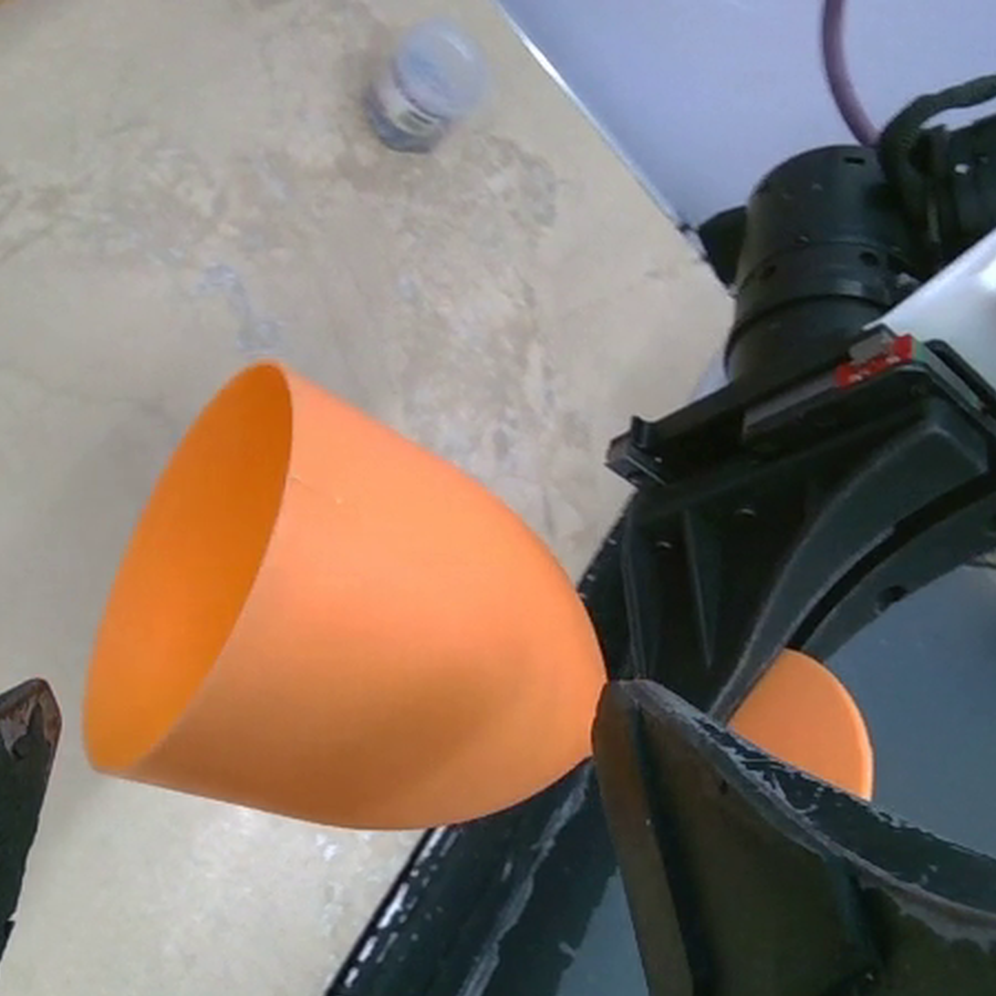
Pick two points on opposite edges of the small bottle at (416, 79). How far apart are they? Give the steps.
Real size ≈ 5.4 cm
Opposite edges: (393, 56), (457, 120)
Size in pixels = sqrt((457 - 393)^2 + (120 - 56)^2) = 91 px
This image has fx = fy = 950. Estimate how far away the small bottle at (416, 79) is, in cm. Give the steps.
Depth = focal length * real size / size in pixels = 950 * 5.4 / 91 = 56.4 cm
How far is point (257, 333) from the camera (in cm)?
52.7
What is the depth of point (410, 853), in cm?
50.2
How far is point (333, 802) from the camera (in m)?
0.173
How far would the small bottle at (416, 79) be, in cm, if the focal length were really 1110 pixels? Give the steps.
Depth = focal length * real size / size in pixels = 1110 * 5.4 / 91 = 65.9 cm
